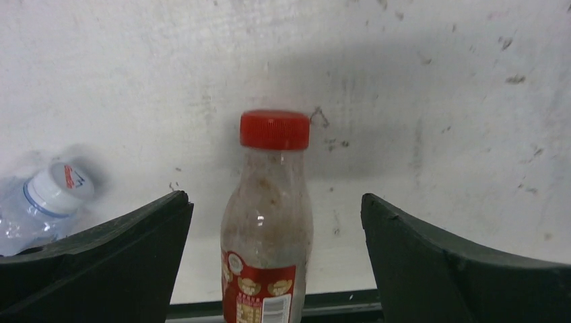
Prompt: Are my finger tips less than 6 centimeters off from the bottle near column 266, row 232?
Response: yes

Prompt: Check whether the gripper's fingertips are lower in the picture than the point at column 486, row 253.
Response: no

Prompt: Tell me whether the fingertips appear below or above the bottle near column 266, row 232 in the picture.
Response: above

